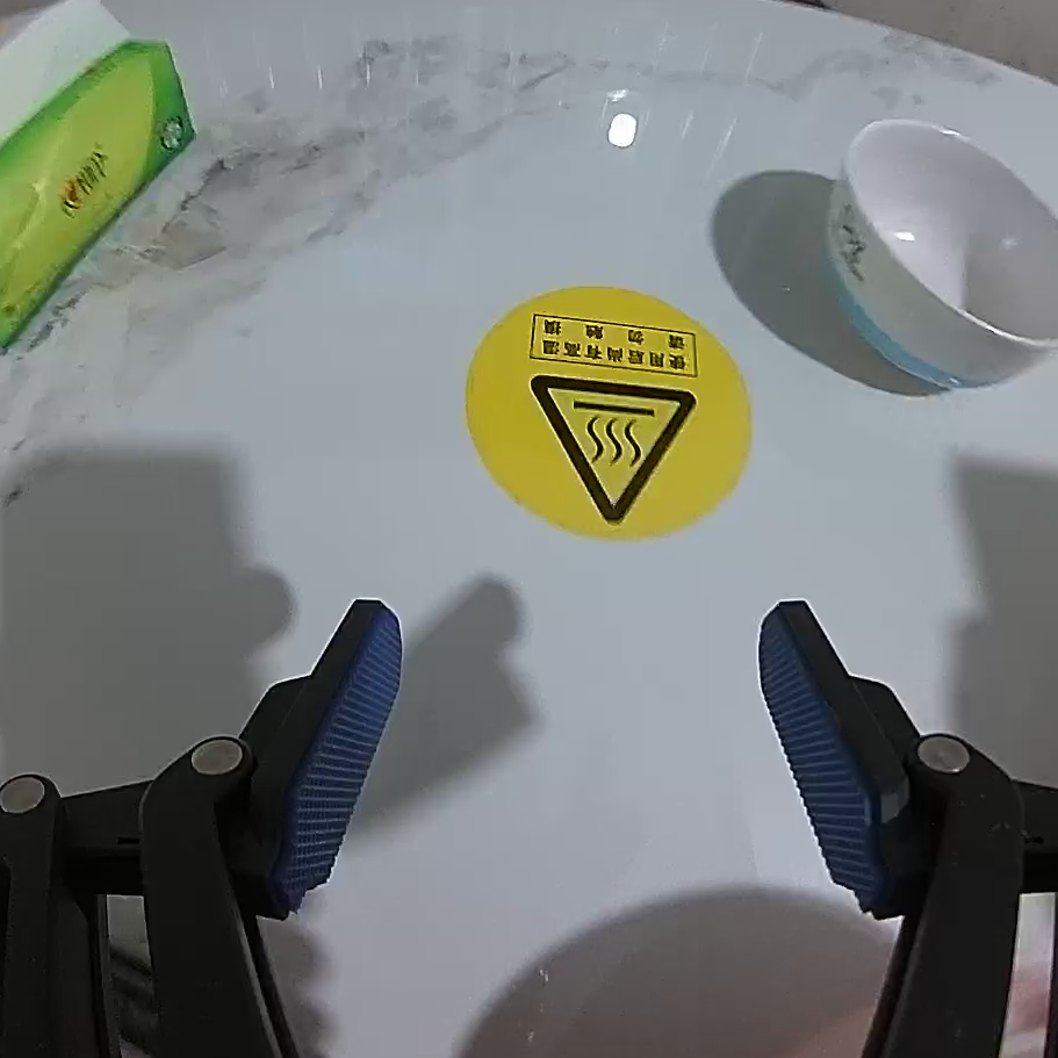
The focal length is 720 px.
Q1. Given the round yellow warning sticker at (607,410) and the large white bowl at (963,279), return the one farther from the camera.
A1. large white bowl

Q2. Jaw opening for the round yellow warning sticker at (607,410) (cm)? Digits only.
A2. 9.7

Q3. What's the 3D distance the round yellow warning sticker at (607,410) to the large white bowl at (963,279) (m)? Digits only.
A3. 0.185

